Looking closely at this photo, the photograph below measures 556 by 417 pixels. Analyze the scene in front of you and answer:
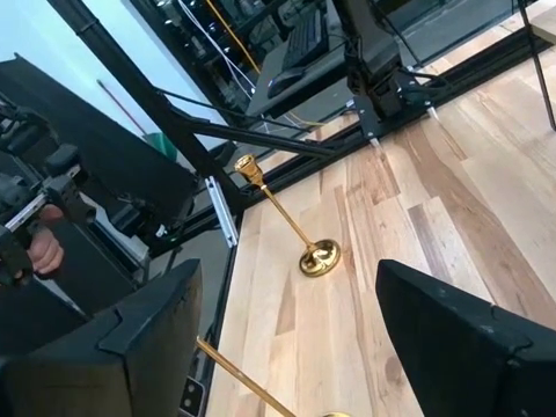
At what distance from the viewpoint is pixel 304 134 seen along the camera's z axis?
0.91 m

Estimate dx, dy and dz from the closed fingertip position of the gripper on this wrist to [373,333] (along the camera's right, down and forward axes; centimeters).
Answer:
(9.9, 11.9, 30.7)

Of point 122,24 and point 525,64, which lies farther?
point 122,24

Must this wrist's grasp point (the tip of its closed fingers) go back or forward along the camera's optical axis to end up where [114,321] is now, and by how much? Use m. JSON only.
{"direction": "back", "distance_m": 0.043}

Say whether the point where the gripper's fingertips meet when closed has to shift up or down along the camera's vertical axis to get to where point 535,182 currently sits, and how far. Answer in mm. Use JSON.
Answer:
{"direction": "up", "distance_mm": 48}

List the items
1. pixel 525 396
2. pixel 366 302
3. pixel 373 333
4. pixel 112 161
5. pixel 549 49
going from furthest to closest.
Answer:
pixel 112 161 → pixel 549 49 → pixel 366 302 → pixel 373 333 → pixel 525 396

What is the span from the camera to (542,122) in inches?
19.59

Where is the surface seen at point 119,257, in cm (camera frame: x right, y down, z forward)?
(-128.0, 39.8, 296.5)

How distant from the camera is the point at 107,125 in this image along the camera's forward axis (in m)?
3.18

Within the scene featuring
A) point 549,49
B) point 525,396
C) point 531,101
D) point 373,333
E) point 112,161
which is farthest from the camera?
point 112,161

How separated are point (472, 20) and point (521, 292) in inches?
120.53

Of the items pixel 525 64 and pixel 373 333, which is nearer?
pixel 373 333

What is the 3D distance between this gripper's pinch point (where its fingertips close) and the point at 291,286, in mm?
454

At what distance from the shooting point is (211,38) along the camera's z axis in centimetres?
340.9

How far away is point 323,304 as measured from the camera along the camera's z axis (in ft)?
1.61

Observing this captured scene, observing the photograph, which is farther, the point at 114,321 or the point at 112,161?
the point at 112,161

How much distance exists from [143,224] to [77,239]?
6.921ft

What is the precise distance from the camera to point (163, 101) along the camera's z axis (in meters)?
0.67

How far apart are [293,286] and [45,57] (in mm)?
3264

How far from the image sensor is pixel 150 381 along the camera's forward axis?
67 millimetres

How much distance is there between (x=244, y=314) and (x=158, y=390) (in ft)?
1.69

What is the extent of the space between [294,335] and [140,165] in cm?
304.3

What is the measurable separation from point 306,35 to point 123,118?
258.8 cm

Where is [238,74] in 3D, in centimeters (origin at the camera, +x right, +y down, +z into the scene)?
(-38.9, -128.9, 359.2)

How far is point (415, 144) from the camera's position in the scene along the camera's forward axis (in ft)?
2.06

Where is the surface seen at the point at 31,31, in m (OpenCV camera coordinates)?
(-1.914, -1.372, 2.793)

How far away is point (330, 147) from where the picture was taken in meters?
0.74
